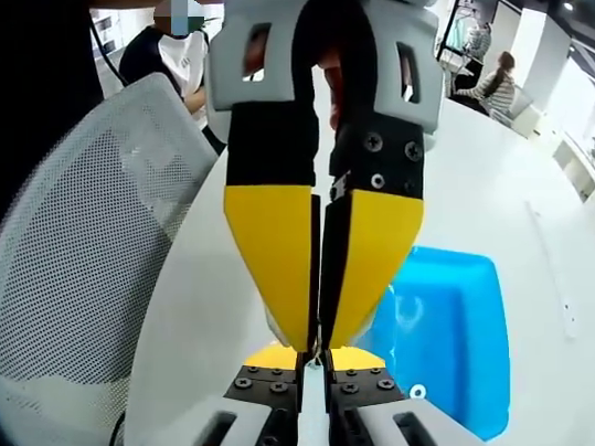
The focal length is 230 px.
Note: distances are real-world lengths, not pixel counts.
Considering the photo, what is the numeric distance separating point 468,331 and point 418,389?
0.078 m

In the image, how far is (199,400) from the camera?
13.8cm

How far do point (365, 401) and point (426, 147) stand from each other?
3.25 inches

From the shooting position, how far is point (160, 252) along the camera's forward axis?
24.5 cm

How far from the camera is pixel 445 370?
149 mm

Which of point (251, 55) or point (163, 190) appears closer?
point (251, 55)

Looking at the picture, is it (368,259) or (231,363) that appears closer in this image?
(368,259)

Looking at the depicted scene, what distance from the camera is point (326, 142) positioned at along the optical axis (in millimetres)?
341

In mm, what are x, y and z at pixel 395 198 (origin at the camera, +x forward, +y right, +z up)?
(55, 25, 7)

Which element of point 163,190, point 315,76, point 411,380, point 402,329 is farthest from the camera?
point 315,76

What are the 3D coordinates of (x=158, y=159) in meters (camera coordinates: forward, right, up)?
(0.244, -0.171, 0.080)

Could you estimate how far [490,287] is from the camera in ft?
0.508

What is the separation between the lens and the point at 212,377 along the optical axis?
152 millimetres

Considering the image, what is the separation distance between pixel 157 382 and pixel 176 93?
0.323 metres

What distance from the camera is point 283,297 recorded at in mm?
57

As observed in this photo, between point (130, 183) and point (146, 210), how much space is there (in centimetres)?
3.7

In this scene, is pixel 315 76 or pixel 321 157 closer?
pixel 321 157

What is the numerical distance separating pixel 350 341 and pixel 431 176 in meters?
0.328

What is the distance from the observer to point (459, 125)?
17.78 inches

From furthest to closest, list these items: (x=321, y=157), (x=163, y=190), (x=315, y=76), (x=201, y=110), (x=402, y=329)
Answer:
(x=201, y=110) → (x=315, y=76) → (x=321, y=157) → (x=163, y=190) → (x=402, y=329)

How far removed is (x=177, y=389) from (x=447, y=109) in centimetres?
79.1

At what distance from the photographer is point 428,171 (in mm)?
316

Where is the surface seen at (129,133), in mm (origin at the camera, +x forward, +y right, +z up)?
(204, -195, 106)
